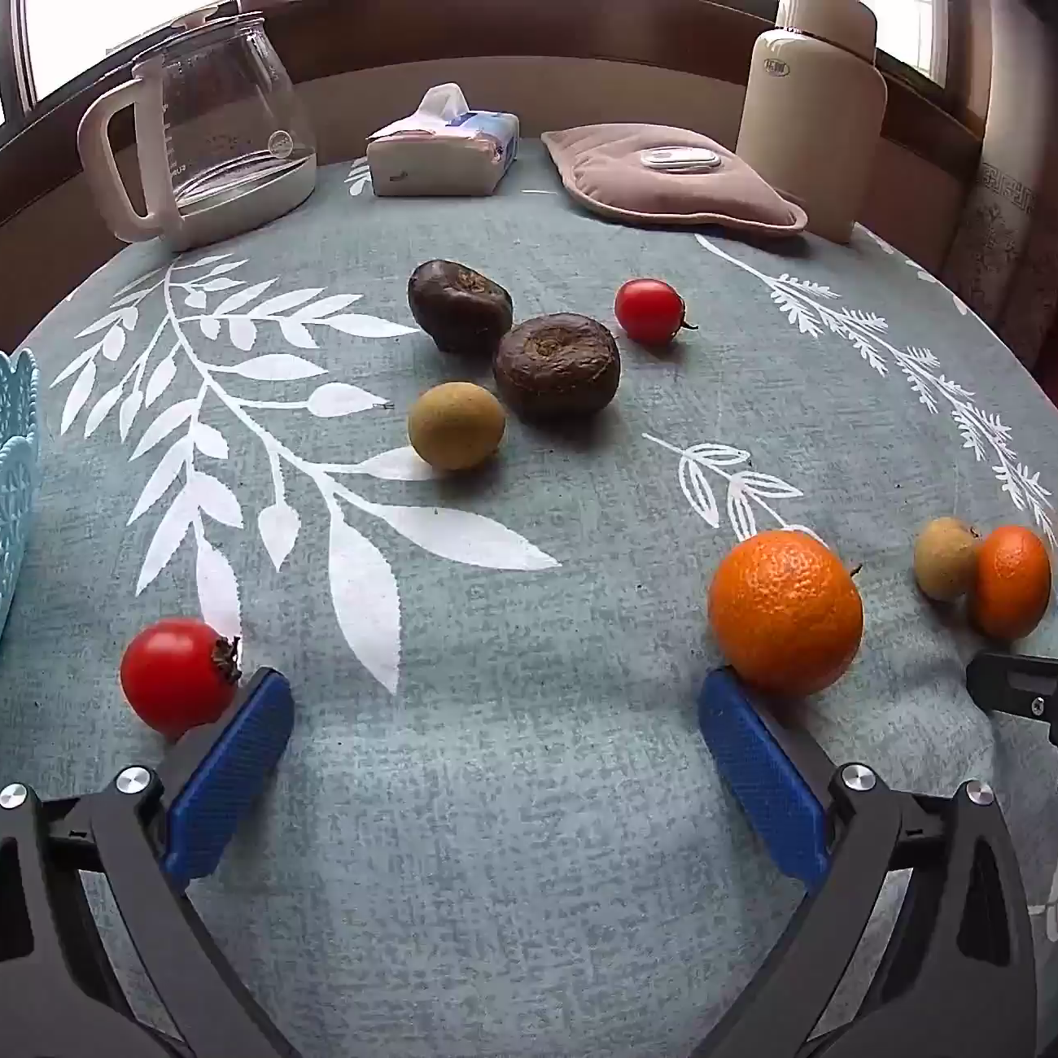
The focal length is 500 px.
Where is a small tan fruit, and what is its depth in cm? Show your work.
Pixel: (458, 420)
Opposite edges: (408, 426), (504, 426)
Apparent size = 504 - 408 = 96 px
Real size ≈ 2.7 cm
Distance from the camera = focal length × real size / apparent size = 500 × 2.7 / 96 = 14.1 cm
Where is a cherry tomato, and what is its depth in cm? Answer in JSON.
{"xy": [178, 674], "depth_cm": 9.2}
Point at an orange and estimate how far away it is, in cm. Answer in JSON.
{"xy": [784, 601], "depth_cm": 8.8}
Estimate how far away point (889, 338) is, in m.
0.204
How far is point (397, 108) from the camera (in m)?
0.390
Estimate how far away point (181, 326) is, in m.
0.207
